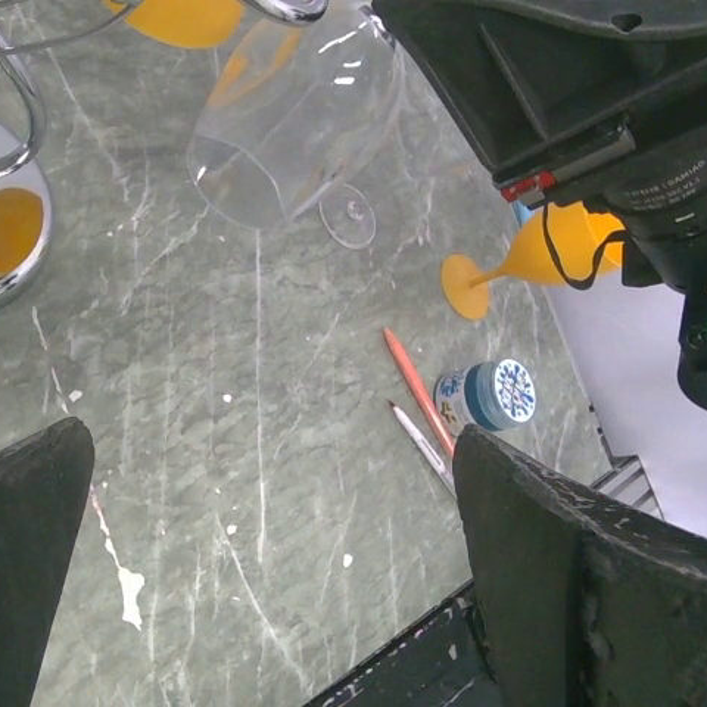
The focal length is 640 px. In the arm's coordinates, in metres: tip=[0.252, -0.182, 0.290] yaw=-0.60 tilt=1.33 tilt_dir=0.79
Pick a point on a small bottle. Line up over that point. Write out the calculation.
Small bottle: at (483, 396)
Where the gripper would land: (2, 533)
Gap right in the picture: about 0.362 m
Gap up in the picture: about 0.136 m
Picture right, in the arm's axes = (cos(yaw), sin(yaw)) = (cos(-0.60), sin(-0.60)) = (0.825, -0.565)
Picture up, in the arm's axes = (-sin(yaw), cos(yaw)) = (0.565, 0.825)
Move = gap right * picture right + gap up * picture up = 0.362 * (0.825, -0.565) + 0.136 * (0.565, 0.825) = (0.375, -0.092) m
New position = tip + move = (0.252, -0.182) + (0.375, -0.092) = (0.627, -0.274) m
Length of the move = sqrt(0.375^2 + (-0.092)^2) = 0.386 m
Lined up already (within 0.02 m)? 0.386 >= 0.02, so no
